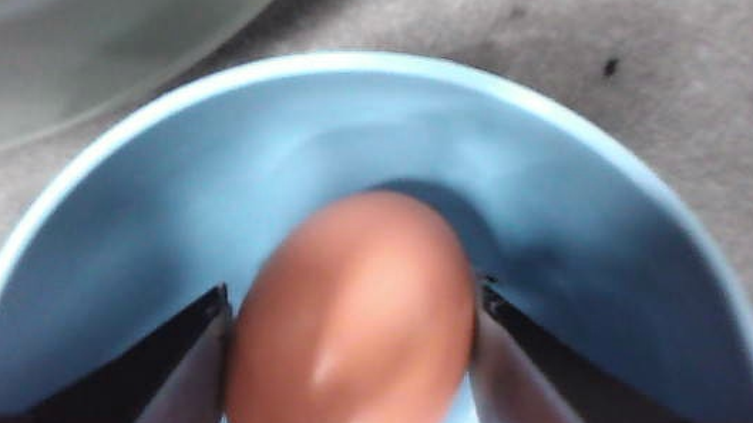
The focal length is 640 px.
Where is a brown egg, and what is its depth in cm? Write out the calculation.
Location: (356, 321)
Edges: (246, 298), (449, 400)
Size in the image = √((449 - 246)² + (400 - 298)²) = 227 px
Real size ≈ 4.0 cm
Distance = focal length · real size / size in the image = 640 · 4.0 / 227 = 11.3 cm
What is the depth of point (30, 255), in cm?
9.9
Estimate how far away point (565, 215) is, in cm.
11.4
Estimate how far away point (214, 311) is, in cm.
11.5
